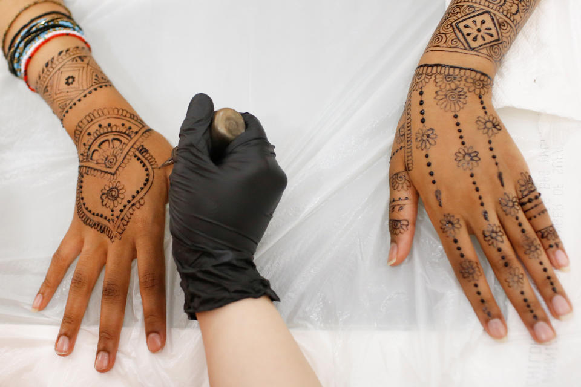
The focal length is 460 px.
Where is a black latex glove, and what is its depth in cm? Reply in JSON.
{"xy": [220, 210], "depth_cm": 28.3}
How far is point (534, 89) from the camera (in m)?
0.320
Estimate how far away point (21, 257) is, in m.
0.346
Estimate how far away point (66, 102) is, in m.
0.368
